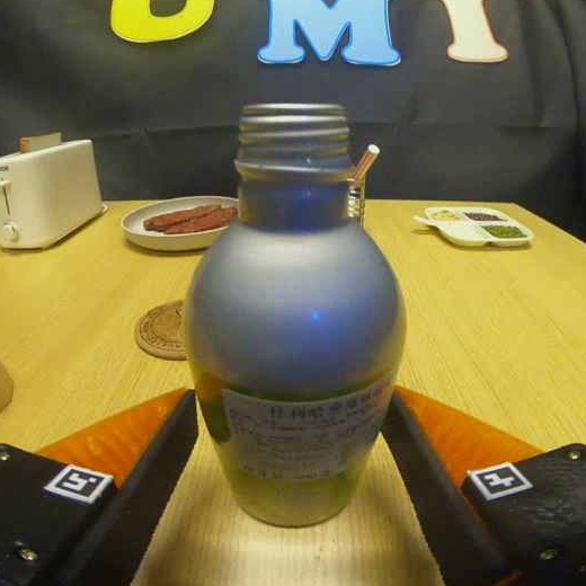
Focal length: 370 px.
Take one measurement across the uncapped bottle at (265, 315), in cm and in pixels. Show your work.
Physical size ≈ 5.9 cm
Edge pixels: (184, 315), (404, 315)
Apparent size = 404 − 184 = 220 px
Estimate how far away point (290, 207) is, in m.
0.089
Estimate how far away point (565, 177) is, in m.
0.653
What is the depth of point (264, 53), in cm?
68.1
